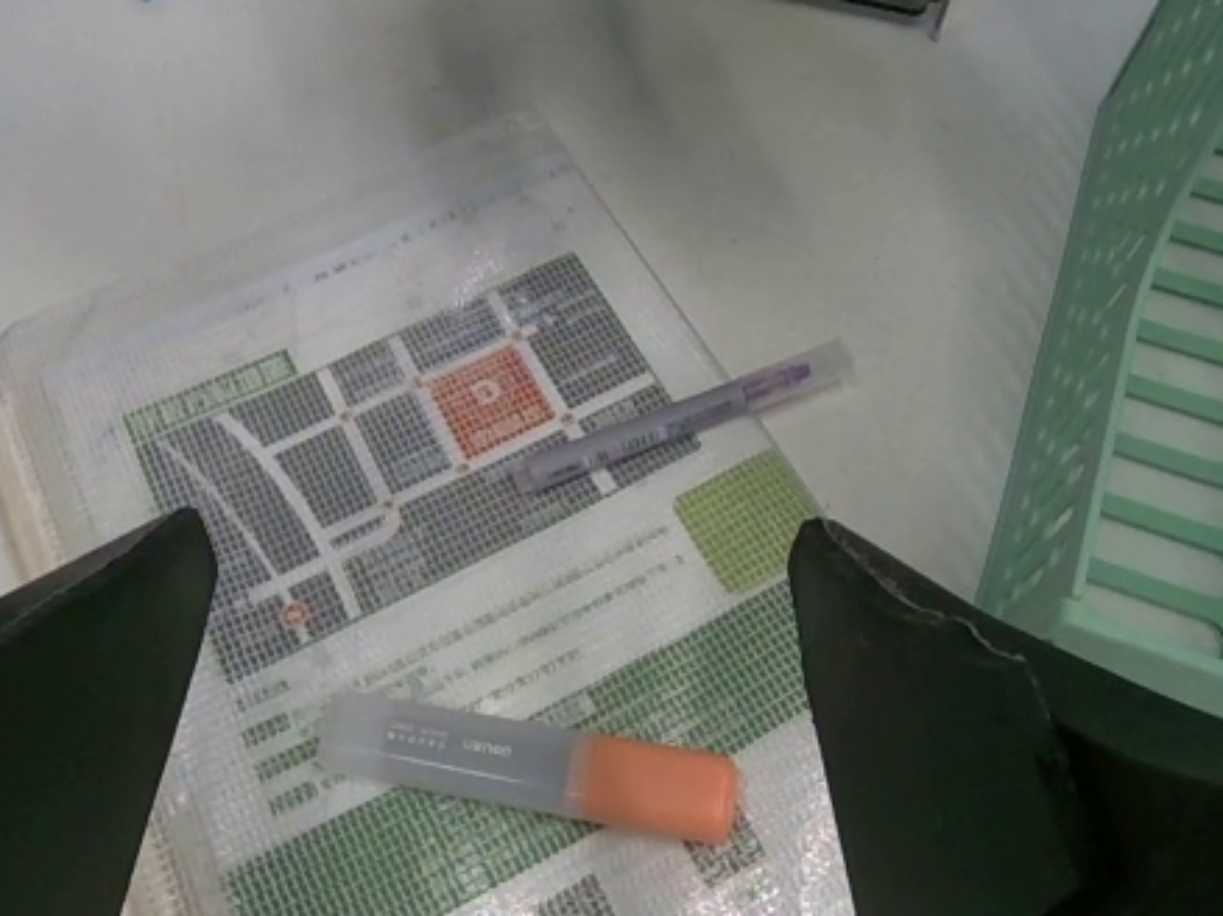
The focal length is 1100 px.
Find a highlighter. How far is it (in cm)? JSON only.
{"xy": [517, 763], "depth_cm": 30.6}
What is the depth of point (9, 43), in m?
0.470
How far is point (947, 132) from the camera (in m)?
0.425
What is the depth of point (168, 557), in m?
0.136
